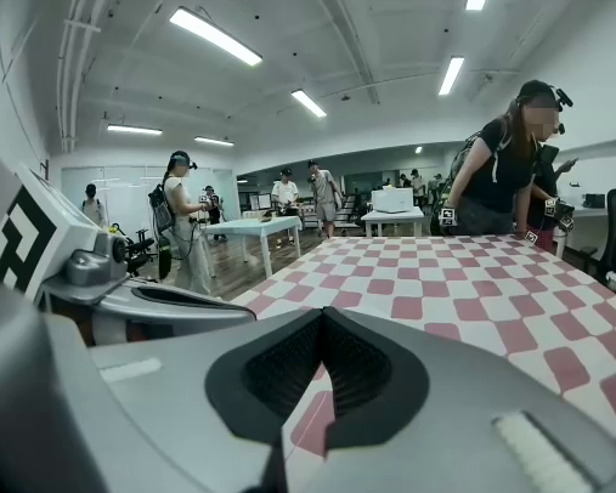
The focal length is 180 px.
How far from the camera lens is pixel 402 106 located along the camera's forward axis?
324.7 cm

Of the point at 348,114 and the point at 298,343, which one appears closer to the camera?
the point at 298,343

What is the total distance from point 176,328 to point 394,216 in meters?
1.763

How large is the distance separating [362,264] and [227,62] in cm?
386.6

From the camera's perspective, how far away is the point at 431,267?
505mm

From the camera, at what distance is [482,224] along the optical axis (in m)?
0.670

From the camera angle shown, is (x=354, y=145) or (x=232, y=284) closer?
(x=232, y=284)

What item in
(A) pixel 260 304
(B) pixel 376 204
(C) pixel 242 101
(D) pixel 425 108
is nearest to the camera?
(A) pixel 260 304

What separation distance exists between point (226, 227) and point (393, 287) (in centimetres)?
217.4

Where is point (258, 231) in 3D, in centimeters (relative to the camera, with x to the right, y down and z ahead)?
(-53.4, -15.6, 194.1)

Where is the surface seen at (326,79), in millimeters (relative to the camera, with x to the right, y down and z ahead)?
(313, -3408, 2858)

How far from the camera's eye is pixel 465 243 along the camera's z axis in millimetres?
631

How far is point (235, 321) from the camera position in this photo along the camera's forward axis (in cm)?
12.1

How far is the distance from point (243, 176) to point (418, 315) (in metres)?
6.781

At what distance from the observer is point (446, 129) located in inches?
118.83

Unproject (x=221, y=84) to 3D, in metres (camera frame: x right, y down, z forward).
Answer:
(-1.853, -3.216, 2.740)

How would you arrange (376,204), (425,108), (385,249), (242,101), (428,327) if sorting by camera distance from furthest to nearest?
(242,101)
(425,108)
(376,204)
(385,249)
(428,327)

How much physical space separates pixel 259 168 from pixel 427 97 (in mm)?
5113

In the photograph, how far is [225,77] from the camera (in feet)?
8.300

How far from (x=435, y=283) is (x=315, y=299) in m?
0.318

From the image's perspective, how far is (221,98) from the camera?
10.763 feet

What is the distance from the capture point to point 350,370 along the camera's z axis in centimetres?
8.3
